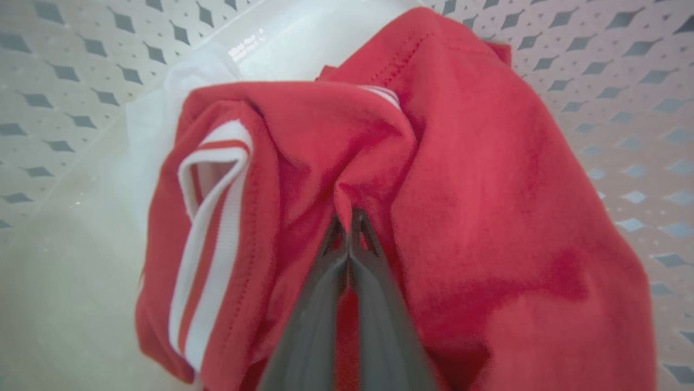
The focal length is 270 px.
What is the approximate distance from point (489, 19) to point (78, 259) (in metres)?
0.229

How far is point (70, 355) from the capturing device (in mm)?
107

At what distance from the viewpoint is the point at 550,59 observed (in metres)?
0.121

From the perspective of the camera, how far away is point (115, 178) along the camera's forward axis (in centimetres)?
11.9

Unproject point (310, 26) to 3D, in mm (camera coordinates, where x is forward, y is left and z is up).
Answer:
(138, 21, 97)

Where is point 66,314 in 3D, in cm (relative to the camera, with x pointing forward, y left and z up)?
(11.3, 13.1, -5.0)

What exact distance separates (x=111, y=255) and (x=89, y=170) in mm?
43

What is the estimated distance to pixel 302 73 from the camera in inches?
5.58

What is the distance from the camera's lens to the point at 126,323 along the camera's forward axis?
128 millimetres

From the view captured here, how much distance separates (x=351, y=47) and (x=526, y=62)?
91mm

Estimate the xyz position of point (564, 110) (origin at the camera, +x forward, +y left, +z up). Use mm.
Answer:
(129, -109, 49)

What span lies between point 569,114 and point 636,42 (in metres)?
0.038

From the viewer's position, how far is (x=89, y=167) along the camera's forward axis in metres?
0.110

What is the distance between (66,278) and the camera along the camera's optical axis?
114 mm

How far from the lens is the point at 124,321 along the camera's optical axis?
0.419ft

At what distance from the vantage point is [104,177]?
115 millimetres

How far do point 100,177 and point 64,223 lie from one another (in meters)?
0.025
